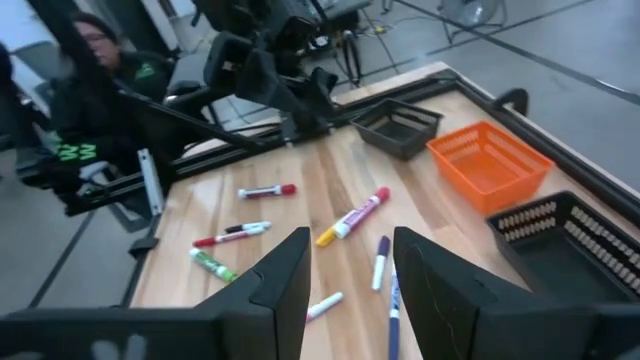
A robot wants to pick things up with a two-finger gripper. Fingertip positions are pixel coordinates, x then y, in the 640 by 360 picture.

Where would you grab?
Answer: [[346, 209], [370, 226]]

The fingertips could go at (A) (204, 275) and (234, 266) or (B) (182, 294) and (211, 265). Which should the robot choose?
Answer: A

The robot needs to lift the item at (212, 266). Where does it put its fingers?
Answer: [[203, 273], [219, 257]]

